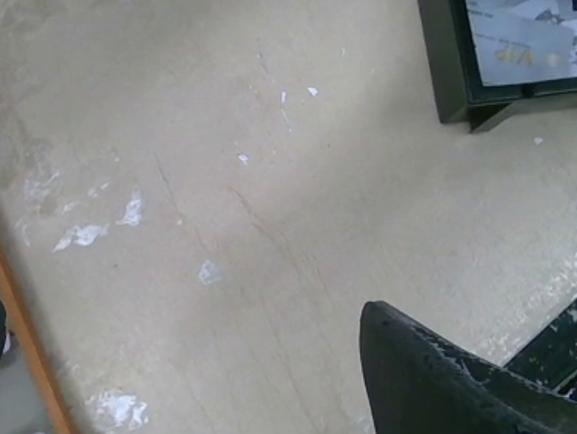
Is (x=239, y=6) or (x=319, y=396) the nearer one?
(x=319, y=396)

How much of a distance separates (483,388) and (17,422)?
376 mm

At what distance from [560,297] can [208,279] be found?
24.5 centimetres

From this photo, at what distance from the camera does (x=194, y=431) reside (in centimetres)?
40.3

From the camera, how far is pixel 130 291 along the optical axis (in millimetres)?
412

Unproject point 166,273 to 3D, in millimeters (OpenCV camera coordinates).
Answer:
(-86, 39, 416)

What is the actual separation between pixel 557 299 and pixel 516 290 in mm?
29

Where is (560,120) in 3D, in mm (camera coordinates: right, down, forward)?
(195, -70, 456)

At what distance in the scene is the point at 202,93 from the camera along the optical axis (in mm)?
435

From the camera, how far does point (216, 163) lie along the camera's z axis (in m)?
0.429

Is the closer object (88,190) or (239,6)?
(88,190)

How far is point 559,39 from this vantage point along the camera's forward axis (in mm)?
461

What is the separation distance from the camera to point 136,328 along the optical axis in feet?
1.341

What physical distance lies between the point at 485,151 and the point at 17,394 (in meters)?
0.369

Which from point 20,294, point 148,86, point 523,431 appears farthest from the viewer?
point 148,86

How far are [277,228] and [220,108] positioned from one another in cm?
9.7

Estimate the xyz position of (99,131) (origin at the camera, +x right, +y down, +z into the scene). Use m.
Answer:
(-0.138, -0.063, 0.425)

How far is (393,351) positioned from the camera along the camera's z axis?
12.5 cm

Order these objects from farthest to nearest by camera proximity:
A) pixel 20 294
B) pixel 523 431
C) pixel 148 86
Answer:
pixel 148 86 → pixel 20 294 → pixel 523 431

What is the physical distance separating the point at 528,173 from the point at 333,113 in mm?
145

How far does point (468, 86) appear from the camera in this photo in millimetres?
389

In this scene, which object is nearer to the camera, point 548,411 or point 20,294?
point 548,411

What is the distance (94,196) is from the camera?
418 mm
